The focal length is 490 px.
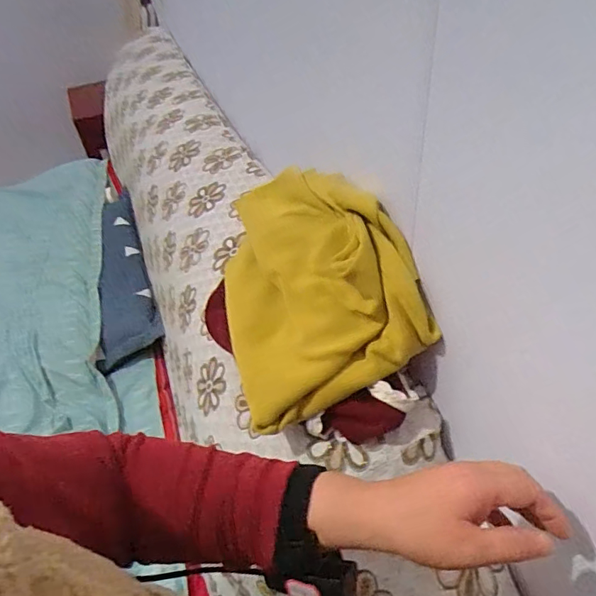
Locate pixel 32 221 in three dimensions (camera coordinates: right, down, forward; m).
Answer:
(-0.922, -0.268, 1.698)

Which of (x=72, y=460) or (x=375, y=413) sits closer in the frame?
(x=72, y=460)

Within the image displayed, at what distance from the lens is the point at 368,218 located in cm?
51.3

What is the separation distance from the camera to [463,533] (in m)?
0.316

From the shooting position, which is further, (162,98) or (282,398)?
(162,98)

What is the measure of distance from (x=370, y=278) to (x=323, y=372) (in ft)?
0.360

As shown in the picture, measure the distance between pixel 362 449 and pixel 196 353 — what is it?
1.132ft

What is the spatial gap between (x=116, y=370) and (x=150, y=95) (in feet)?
2.435

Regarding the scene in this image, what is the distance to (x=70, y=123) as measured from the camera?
2.419 m

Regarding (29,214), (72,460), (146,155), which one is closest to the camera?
(72,460)

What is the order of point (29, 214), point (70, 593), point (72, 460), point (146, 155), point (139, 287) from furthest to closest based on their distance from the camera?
point (29, 214) → point (139, 287) → point (146, 155) → point (72, 460) → point (70, 593)

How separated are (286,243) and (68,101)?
2.213 metres

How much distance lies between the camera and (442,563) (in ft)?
1.041

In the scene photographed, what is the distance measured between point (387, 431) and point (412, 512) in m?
0.195

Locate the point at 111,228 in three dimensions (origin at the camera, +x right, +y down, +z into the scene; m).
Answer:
(-0.573, -0.213, 1.500)

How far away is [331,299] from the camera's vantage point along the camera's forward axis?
528 mm

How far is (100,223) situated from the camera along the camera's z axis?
5.063 ft

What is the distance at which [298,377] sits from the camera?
0.515 metres

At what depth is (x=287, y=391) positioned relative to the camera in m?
0.515

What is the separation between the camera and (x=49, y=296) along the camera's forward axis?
129.1 cm

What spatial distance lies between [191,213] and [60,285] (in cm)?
59.6

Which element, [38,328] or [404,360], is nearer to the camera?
[404,360]

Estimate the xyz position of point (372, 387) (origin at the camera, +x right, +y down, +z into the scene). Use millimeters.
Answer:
(77, 94, 510)
